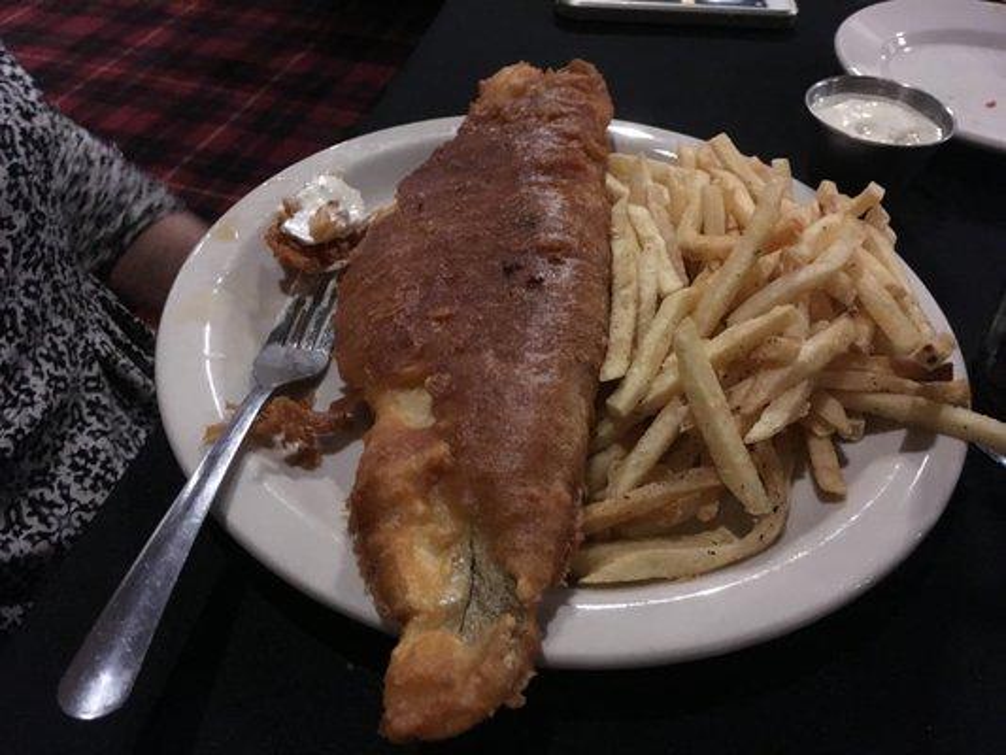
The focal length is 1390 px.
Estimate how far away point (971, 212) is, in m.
0.668
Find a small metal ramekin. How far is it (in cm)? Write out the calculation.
Pixel: (863, 151)
Edge pixels: (812, 144), (954, 121)
Span in pixels = √((954 - 812)² + (144 - 121)²) = 144 px
True span ≈ 6.5 cm
Distance = focal length × true span / span in pixels = 1390 × 6.5 / 144 = 62.7 cm
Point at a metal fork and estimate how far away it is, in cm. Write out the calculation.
Pixel: (185, 520)
Edge pixels: (72, 716), (344, 263)
Span in pixels = √((344 - 72)² + (716 - 263)²) = 528 px
True span ≈ 16.4 cm
Distance = focal length × true span / span in pixels = 1390 × 16.4 / 528 = 43.2 cm
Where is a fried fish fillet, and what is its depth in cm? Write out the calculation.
Pixel: (478, 389)
Edge pixels: (433, 735), (523, 67)
Span in pixels = √((523 - 433)² + (735 - 67)²) = 674 px
True span ≈ 23.2 cm
Distance = focal length × true span / span in pixels = 1390 × 23.2 / 674 = 47.8 cm
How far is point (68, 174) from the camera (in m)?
0.590
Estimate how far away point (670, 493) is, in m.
0.463
